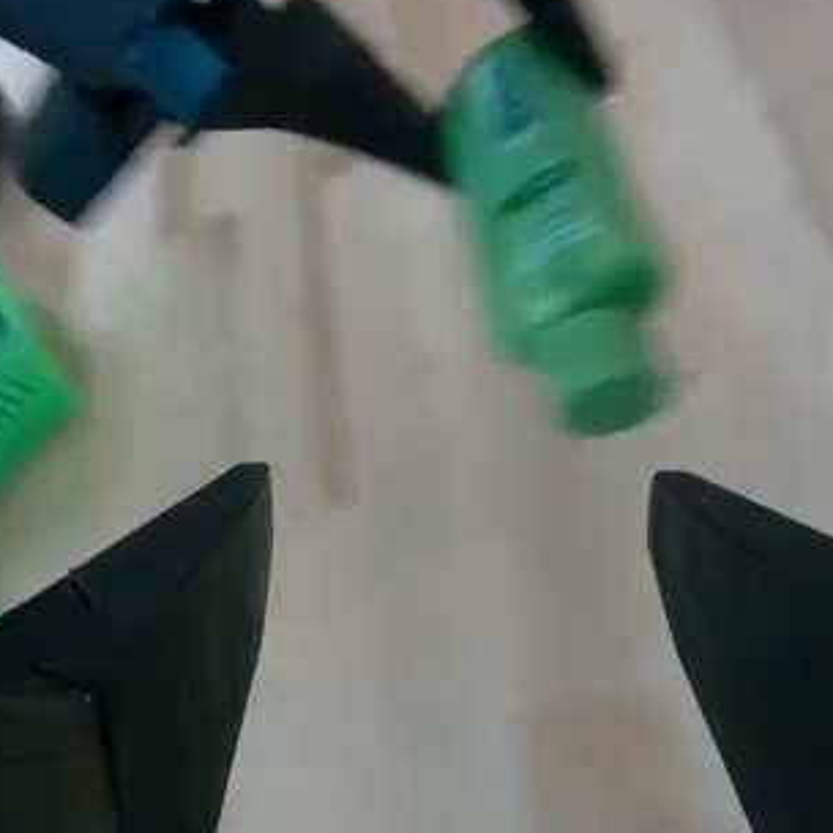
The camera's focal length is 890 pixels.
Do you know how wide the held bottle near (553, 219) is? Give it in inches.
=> ~1.4 inches
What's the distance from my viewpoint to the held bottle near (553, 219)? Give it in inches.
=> ~6.8 inches
